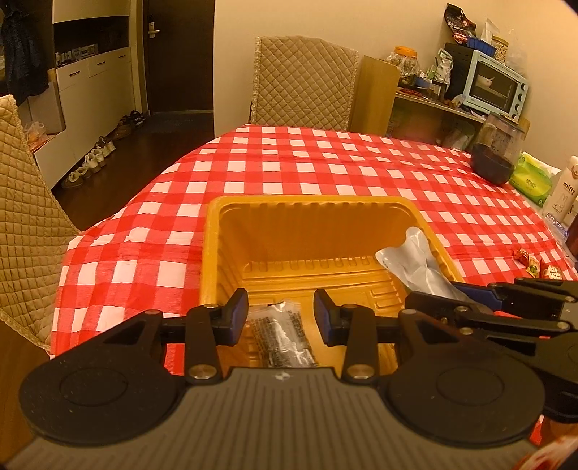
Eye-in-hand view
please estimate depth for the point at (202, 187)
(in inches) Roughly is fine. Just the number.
15

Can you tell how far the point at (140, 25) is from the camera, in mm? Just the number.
1993

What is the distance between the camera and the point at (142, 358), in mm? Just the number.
60

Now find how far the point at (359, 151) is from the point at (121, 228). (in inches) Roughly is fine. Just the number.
18

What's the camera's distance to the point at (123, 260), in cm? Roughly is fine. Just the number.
26

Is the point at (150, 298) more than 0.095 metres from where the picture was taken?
yes

